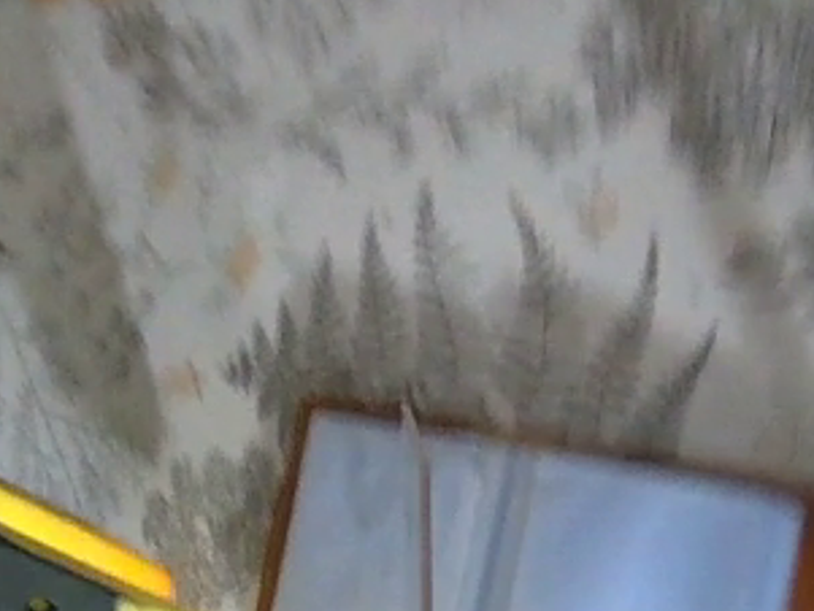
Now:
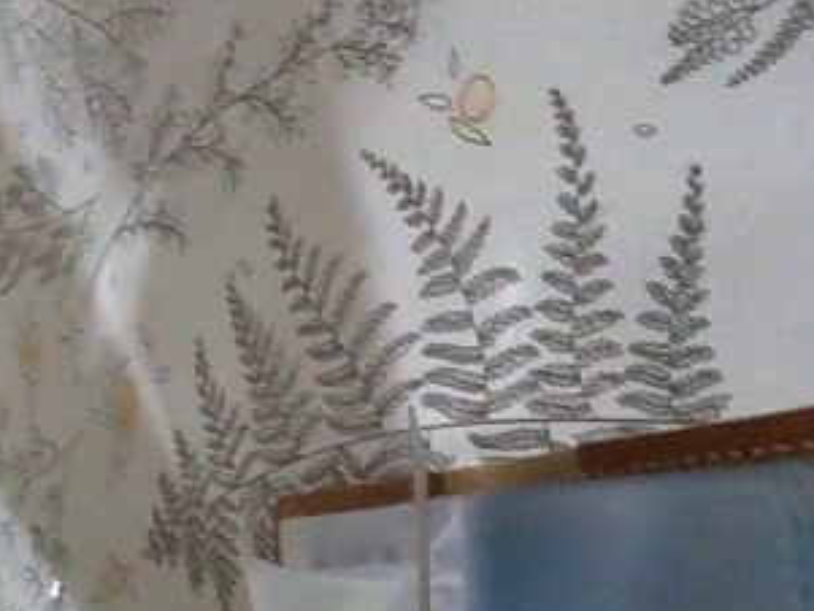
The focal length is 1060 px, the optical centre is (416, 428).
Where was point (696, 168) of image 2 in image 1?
[714, 333]
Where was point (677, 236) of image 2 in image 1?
[687, 363]
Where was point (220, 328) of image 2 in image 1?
[350, 252]
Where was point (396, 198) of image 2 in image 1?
[521, 242]
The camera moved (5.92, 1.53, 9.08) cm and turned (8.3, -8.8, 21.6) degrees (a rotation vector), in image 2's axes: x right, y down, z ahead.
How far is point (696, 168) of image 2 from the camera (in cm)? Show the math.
Same point in image 1: (714, 333)
Lens distortion: small
With the camera's turn undone = (714, 333) rotated by (-8.3, 8.8, -21.6) degrees = (861, 344)
Disparity in y = 344 - 168 = 176 px
Pixels from centre = 344 - 428 = -84 px
Depth = (focal length * move down - pixels from centre * move ahead) / disparity = (1060 * 1.53 - (-84) * 9.08) / 176 = (1621.8 - (-762.72)) / 176 = 2384.52 / 176 = 13.5 cm
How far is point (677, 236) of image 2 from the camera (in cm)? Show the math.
Same point in image 1: (687, 363)
Lens distortion: small
With the camera's turn undone = (687, 363) rotated by (-8.3, 8.8, -21.6) degrees = (847, 383)
Disparity in x = 847 - 677 = 170 px
Pixels from centre = 847 - 416 = 431 px
Depth = (focal length * move right - pixels from centre * move ahead) / disparity = (1060 * 5.92 - 431 * 9.08) / 170 = (6275.2 - 3913.48) / 170 = 2361.72 / 170 = 13.9 cm
